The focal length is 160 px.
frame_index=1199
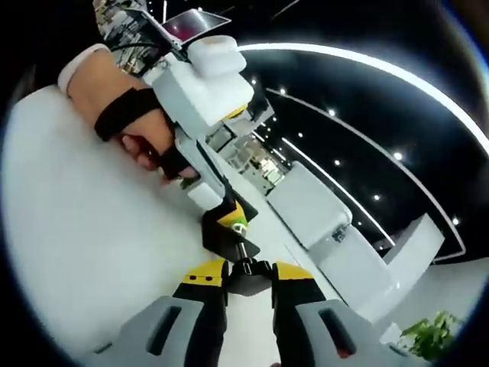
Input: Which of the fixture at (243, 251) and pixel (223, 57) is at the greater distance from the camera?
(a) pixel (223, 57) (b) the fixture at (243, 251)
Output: b
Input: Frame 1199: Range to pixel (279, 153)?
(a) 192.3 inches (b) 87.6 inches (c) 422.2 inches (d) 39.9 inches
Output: a
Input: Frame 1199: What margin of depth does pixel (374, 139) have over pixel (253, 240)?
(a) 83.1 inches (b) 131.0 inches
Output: a
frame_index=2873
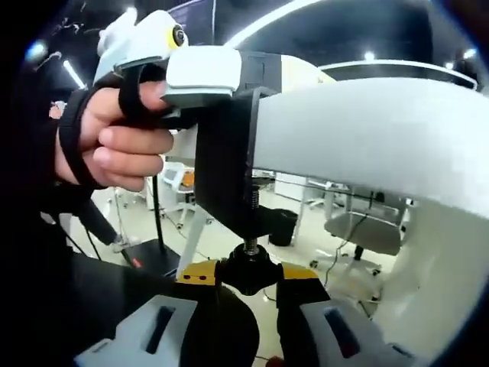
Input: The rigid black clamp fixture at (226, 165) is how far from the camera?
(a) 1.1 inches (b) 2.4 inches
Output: b
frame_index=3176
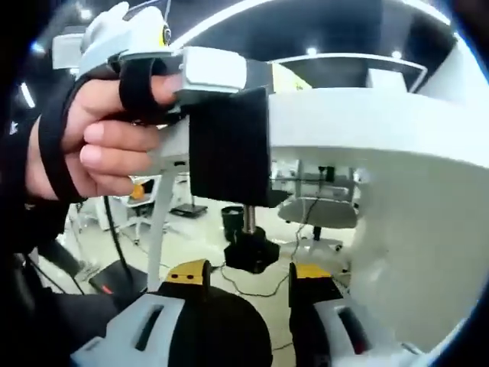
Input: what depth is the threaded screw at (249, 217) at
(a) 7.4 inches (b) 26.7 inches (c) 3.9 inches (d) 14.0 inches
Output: c
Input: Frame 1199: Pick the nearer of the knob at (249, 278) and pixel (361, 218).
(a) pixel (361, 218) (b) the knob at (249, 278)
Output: b
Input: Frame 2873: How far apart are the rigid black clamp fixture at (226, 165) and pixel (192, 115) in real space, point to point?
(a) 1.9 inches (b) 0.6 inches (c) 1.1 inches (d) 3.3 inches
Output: a
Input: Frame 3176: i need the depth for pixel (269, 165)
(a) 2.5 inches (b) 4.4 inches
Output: a
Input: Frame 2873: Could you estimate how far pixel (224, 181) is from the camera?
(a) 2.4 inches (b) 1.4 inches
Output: a
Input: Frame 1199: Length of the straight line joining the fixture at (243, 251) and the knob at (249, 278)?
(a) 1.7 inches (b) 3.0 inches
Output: a
